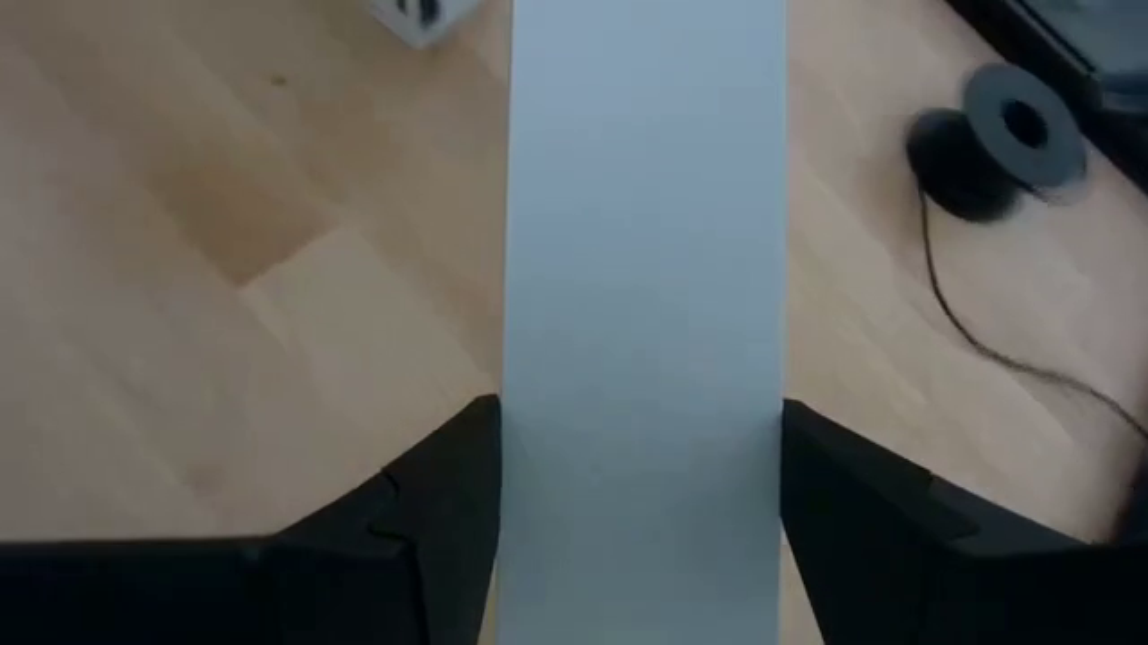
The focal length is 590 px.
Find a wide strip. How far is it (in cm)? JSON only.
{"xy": [648, 269], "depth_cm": 10.2}
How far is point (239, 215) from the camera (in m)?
0.204
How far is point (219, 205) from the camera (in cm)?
20.4
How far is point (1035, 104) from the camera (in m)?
0.274
